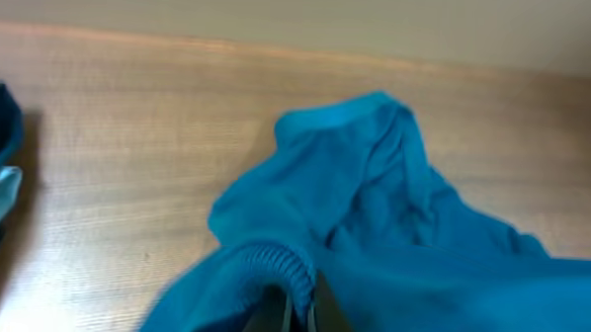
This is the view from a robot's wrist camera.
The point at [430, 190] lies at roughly 42.5 centimeters from the camera.
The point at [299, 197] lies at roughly 36.8 centimeters from the camera.
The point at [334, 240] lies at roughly 35.8 centimeters from the camera.
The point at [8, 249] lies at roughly 29.5 centimeters from the camera.
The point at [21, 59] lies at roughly 38.5 centimeters from the camera.
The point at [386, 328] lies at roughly 30.4 centimeters from the camera.
